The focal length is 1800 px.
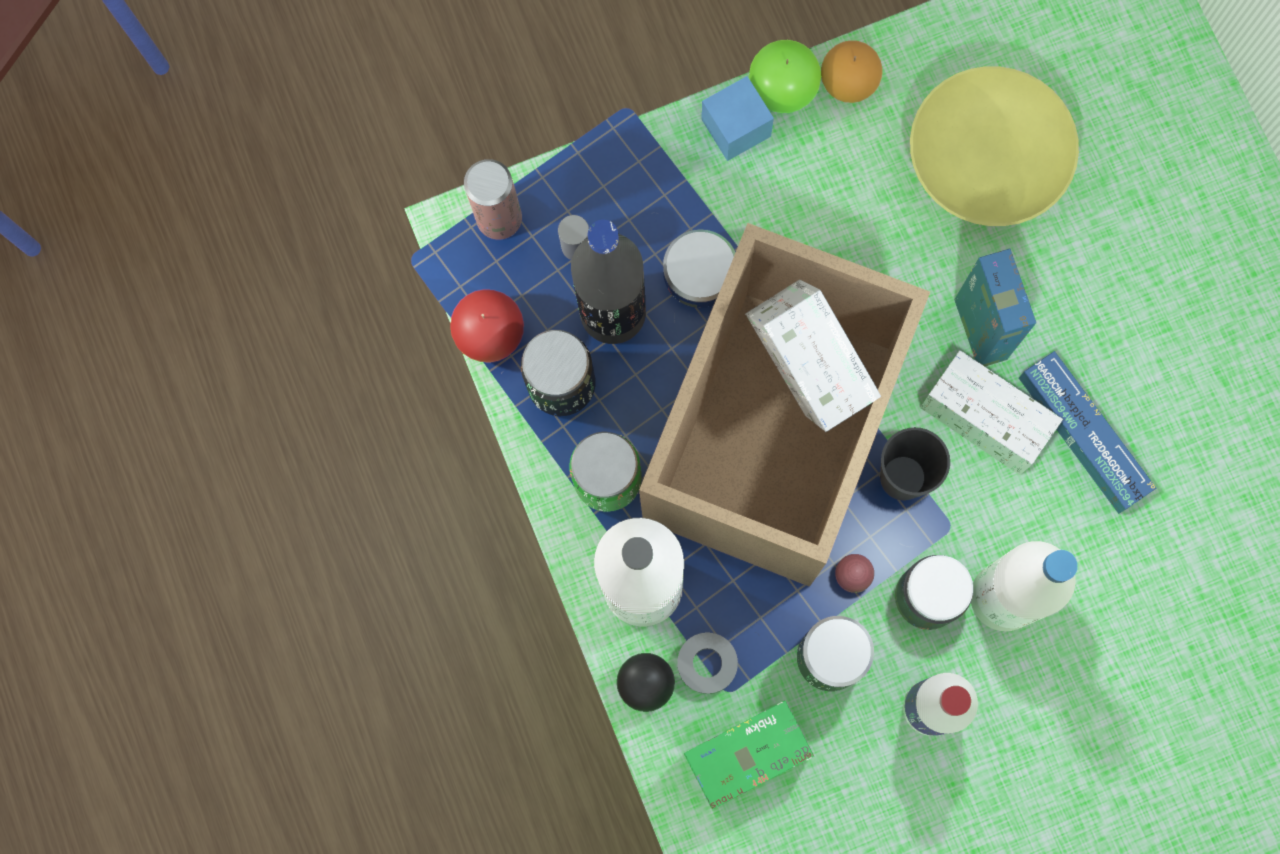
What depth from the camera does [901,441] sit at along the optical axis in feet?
6.427

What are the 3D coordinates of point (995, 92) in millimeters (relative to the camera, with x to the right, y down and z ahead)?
(413, -388, 2087)

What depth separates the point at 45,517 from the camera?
294.0 cm

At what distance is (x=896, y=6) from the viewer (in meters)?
3.082

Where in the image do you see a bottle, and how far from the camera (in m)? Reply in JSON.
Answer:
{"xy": [640, 571], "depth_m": 1.718}

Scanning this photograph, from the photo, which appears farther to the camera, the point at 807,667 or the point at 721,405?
the point at 721,405

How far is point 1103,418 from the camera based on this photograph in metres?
1.996

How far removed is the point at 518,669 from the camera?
9.442 ft

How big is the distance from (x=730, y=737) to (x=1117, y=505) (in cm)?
50.6

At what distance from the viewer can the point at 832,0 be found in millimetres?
3087

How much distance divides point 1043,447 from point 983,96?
1.412 feet

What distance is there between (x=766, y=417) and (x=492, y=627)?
0.994 m

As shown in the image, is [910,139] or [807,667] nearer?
[807,667]

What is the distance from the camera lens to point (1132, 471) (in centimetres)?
198.4

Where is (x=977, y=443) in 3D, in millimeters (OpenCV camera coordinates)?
(378, 18, 2016)

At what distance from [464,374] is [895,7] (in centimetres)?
97.0

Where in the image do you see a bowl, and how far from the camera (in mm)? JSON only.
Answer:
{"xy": [994, 146], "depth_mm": 2092}

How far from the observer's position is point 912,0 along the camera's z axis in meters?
3.084
